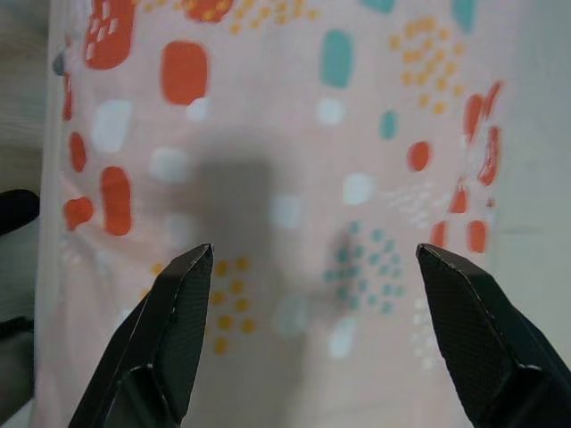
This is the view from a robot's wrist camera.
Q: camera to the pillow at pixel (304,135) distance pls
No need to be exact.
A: Estimated at 16cm.
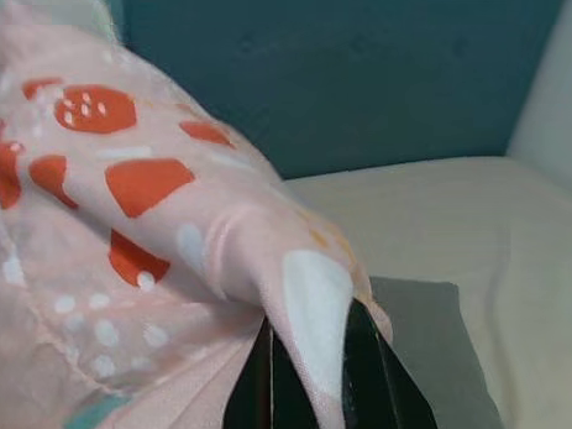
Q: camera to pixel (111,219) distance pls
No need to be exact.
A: Estimated at 14cm.
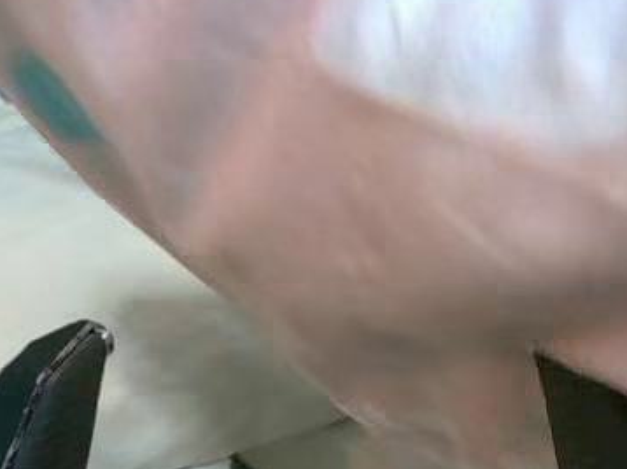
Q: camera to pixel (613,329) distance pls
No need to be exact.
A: Estimated at 9cm.
